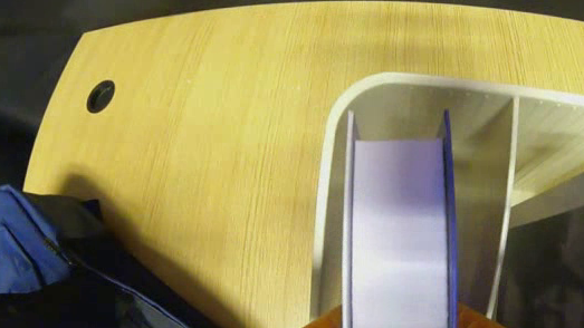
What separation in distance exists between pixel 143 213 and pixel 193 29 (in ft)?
0.90

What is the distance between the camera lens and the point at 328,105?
0.36 m

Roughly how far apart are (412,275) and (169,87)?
0.40 meters

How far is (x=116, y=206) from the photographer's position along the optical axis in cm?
39.3

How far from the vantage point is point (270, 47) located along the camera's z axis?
402mm

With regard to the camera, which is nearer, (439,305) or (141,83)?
(439,305)

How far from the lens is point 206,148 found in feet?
1.24

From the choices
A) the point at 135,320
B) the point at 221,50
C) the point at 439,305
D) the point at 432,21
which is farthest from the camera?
the point at 221,50

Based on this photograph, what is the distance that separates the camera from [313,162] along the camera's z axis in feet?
1.11

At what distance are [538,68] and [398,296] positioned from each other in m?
0.35

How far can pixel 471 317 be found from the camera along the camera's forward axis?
0.11m

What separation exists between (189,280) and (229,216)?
0.09m

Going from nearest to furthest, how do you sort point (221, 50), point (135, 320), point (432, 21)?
point (135, 320) < point (432, 21) < point (221, 50)

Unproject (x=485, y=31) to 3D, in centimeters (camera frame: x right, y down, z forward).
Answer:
(21.2, -17.6, 34.1)

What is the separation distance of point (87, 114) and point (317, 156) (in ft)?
1.17

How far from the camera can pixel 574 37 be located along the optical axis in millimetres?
308

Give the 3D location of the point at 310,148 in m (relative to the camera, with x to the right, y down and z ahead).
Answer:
(0.018, -0.016, 0.344)

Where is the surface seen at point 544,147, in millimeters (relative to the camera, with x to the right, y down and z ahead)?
(148, -11, 174)

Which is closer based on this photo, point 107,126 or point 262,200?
point 262,200

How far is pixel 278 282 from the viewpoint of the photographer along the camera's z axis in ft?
1.02

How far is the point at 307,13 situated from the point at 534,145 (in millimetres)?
329

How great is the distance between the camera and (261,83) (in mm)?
387

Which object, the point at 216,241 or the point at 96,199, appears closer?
the point at 216,241
